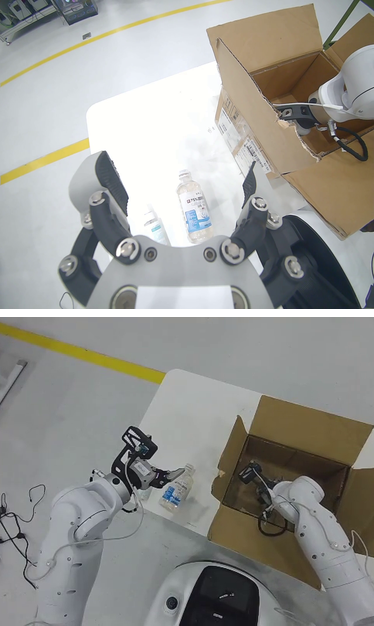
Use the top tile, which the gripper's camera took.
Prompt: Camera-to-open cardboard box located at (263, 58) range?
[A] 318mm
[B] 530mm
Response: A

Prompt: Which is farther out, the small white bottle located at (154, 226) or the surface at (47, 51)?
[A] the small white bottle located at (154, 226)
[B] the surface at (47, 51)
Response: B

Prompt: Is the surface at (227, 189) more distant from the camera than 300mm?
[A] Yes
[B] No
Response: A

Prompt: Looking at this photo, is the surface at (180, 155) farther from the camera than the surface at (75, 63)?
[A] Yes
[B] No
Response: B

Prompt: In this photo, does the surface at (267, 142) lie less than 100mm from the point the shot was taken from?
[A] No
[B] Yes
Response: A

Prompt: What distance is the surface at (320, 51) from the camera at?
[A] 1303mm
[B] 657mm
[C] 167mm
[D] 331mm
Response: D

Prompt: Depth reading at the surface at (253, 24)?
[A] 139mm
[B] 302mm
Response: B

